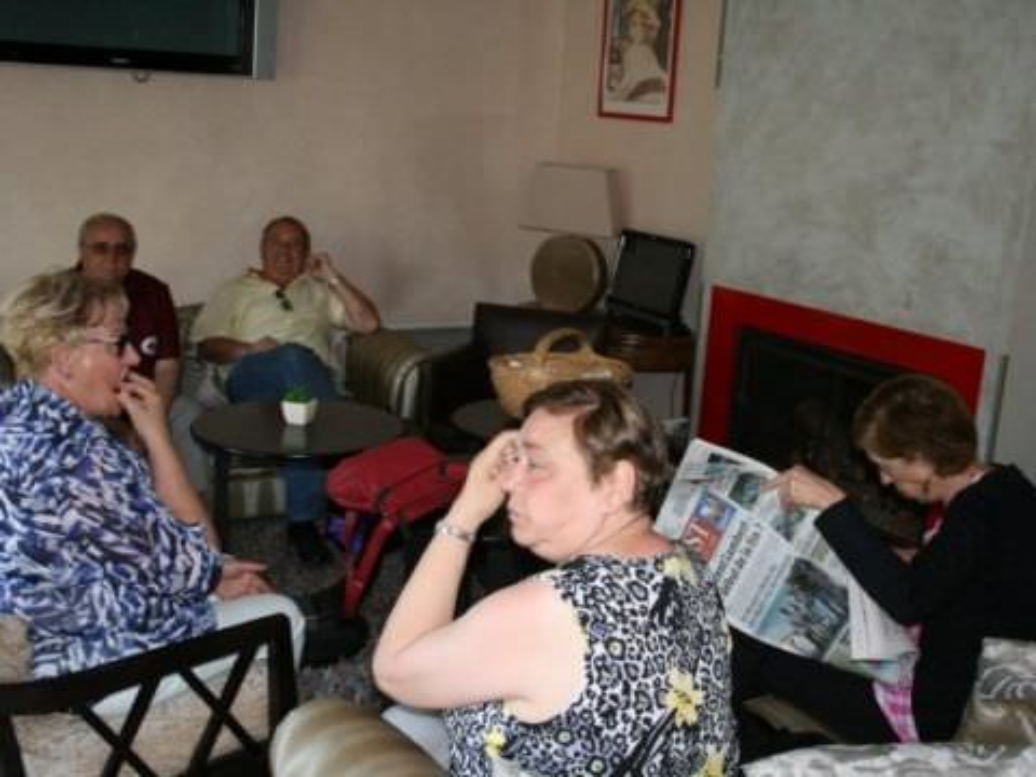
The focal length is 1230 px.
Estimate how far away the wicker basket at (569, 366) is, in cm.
343.2
